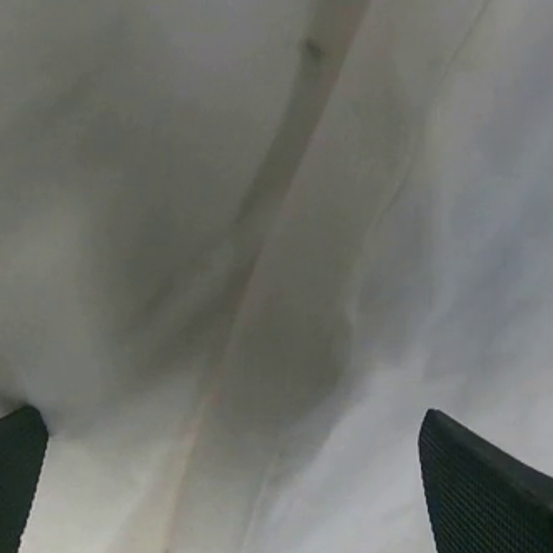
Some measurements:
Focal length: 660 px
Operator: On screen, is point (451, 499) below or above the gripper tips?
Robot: Below.
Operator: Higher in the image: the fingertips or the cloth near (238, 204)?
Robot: The cloth near (238, 204).
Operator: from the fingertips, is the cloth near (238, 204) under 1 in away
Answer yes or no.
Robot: No.
